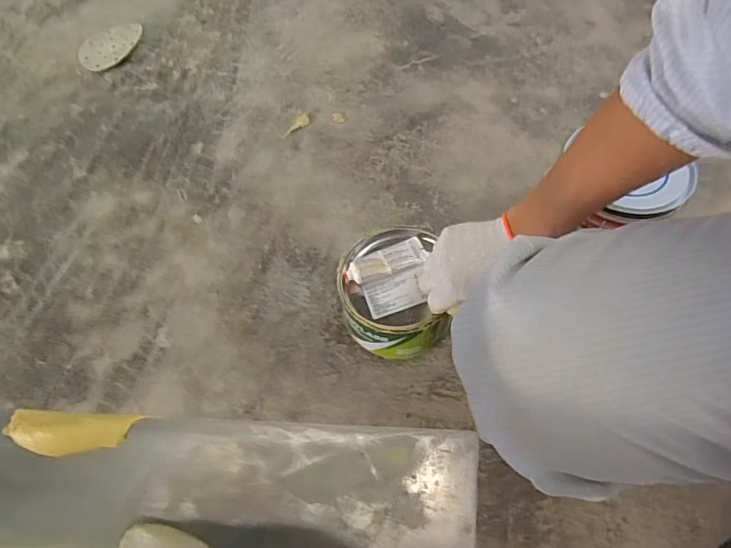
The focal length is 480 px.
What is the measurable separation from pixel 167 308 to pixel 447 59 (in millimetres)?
690

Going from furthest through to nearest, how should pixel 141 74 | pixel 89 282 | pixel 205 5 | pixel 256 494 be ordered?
1. pixel 205 5
2. pixel 141 74
3. pixel 89 282
4. pixel 256 494

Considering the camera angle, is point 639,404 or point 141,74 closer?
point 639,404

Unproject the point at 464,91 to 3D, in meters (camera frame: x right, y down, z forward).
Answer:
(0.185, -0.341, 0.886)

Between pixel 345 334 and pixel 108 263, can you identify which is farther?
pixel 108 263

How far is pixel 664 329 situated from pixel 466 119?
0.66 m

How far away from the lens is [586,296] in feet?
0.94

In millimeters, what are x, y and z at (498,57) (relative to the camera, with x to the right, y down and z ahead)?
(258, -418, 918)

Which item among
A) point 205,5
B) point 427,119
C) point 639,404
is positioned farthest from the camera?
point 205,5

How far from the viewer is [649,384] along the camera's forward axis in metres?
0.26

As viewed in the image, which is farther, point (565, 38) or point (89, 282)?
point (565, 38)

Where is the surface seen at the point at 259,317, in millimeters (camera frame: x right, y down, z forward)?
(-154, 63, 692)

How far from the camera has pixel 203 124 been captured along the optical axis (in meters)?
0.88

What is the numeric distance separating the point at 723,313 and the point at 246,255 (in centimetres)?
61.5

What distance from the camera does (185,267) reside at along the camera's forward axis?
73.7 cm

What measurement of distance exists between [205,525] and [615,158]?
1.272ft

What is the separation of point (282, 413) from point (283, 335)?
0.11 meters

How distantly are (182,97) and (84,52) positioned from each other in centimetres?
25.7

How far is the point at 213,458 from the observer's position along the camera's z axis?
0.742 ft

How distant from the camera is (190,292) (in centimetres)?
71.7

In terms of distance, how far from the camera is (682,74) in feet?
1.06

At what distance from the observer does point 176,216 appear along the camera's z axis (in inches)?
30.90

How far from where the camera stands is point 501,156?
2.637 feet
